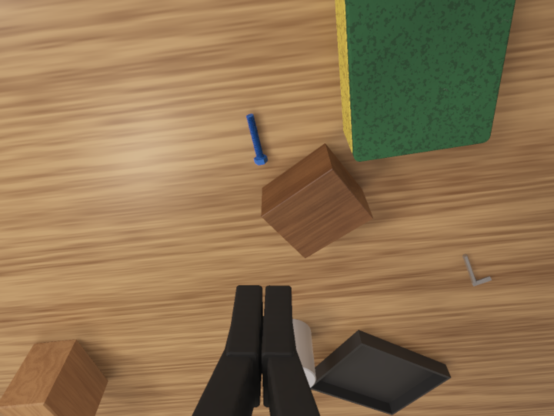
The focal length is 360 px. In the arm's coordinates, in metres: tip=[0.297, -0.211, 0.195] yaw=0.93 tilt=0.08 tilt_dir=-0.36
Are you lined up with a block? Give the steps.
Block: at (315, 202)
Where the gripper would land: (267, 150)
Gap right in the image ≈ 0.030 m
Gap up in the image ≈ -0.018 m
Image right, in the arm's axes = (cos(yaw), sin(yaw)) = (cos(0.93), sin(0.93)) = (0.598, 0.802)
Image up, in the arm's axes = (-sin(yaw), cos(yaw)) = (-0.802, 0.598)
Move = gap right × image right + gap up × image up = 0.030 × (0.598, 0.802) + (-0.018) × (-0.802, 0.598) = (0.032, 0.013) m
Target = tip + move = (0.297, -0.211) + (0.032, 0.013) = (0.329, -0.198) m
Distance to move = √(0.032² + 0.013²) = 0.035 m
Lined up (within 0.02 m)? 0.035 ≥ 0.02, so no
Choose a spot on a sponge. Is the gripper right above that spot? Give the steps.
Sponge: at (419, 72)
Where the gripper would land: (267, 150)
Gap right in the image ≈ 0.075 m
Gap up in the image ≈ 0.060 m
Image right, in the arm's axes = (cos(yaw), sin(yaw)) = (cos(0.93), sin(0.93)) = (0.598, 0.802)
Image up, in the arm's axes = (-sin(yaw), cos(yaw)) = (-0.802, 0.598)
Move = gap right × image right + gap up × image up = 0.075 × (0.598, 0.802) + 0.060 × (-0.802, 0.598) = (-0.003, 0.096) m
Target = tip + move = (0.297, -0.211) + (-0.003, 0.096) = (0.294, -0.115) m
Distance to move = √((-0.003)² + 0.096²) = 0.096 m
Lined up (within 0.02 m)? 0.096 ≥ 0.02, so no
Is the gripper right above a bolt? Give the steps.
Bolt: at (256, 141)
Where the gripper would land: (267, 150)
Gap right in the image ≈ -0.006 m
Gap up in the image ≈ 0.009 m
Image right, in the arm's axes = (cos(yaw), sin(yaw)) = (cos(0.93), sin(0.93)) = (0.598, 0.802)
Image up, in the arm's axes = (-sin(yaw), cos(yaw)) = (-0.802, 0.598)
Move = gap right × image right + gap up × image up = -0.006 × (0.598, 0.802) + 0.009 × (-0.802, 0.598) = (-0.011, 0.001) m
Target = tip + move = (0.297, -0.211) + (-0.011, 0.001) = (0.286, -0.210) m
Distance to move = √((-0.011)² + 0.001²) = 0.011 m
Lined up (within 0.02 m)? 0.011 < 0.02, so yes
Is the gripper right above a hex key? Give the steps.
Hex key: at (472, 273)
Where the gripper would land: (267, 150)
Gap right in the image ≈ 0.168 m
Gap up in the image ≈ -0.112 m
Image right, in the arm's axes = (cos(yaw), sin(yaw)) = (cos(0.93), sin(0.93)) = (0.598, 0.802)
Image up, in the arm's axes = (-sin(yaw), cos(yaw)) = (-0.802, 0.598)
Move = gap right × image right + gap up × image up = 0.168 × (0.598, 0.802) + (-0.112) × (-0.802, 0.598) = (0.190, 0.068) m
Target = tip + move = (0.297, -0.211) + (0.190, 0.068) = (0.487, -0.143) m
Distance to move = √(0.190² + 0.068²) = 0.202 m
Lined up (within 0.02 m)? 0.202 ≥ 0.02, so no
